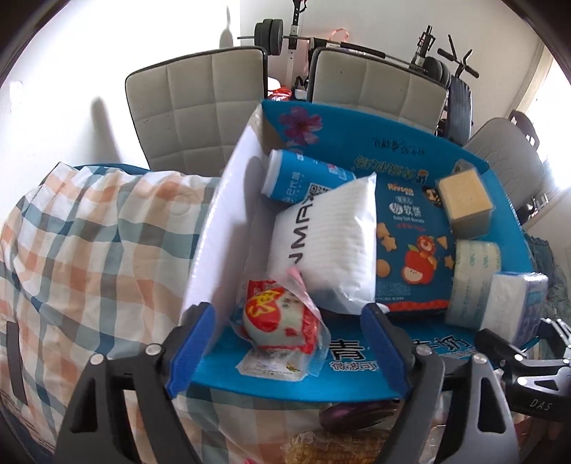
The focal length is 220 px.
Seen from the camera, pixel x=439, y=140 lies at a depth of 200mm.
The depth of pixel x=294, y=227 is 171mm.
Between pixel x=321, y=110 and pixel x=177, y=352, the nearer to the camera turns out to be pixel x=177, y=352.
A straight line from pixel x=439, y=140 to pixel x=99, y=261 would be 458mm long.
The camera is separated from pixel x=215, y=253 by 139mm.
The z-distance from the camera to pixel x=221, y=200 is 145mm.
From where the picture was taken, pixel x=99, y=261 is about 207mm away.
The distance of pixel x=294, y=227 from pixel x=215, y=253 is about 65mm.
